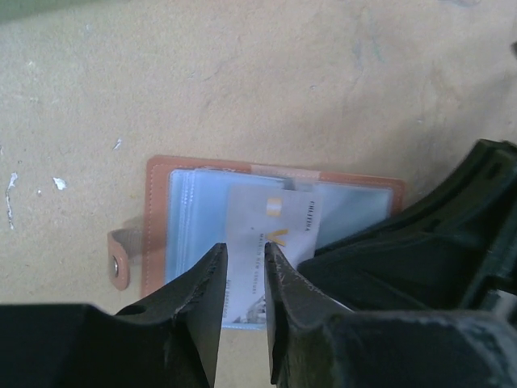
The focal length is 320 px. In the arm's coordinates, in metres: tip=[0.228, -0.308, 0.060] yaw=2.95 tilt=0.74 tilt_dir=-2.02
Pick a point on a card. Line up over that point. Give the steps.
Card: at (271, 234)
Where the gripper would land: (235, 233)
Offset right in the picture ≈ 0.021 m
Offset up in the picture ≈ -0.001 m
Picture right, in the arm's axes = (cos(yaw), sin(yaw)) = (cos(2.95), sin(2.95)) = (-0.982, 0.190)
Picture up, in the arm's axes = (-sin(yaw), cos(yaw)) = (-0.190, -0.982)
Move = offset right × picture right + offset up × picture up = 0.021 × (-0.982, 0.190) + (-0.001) × (-0.190, -0.982) = (-0.020, 0.005) m
Goal = tip + move = (0.228, -0.308) + (-0.020, 0.005) = (0.208, -0.303) m
Distance to move = √((-0.020)² + 0.005²) = 0.021 m
Lined up already (within 0.02 m)? 0.021 ≥ 0.02, so no
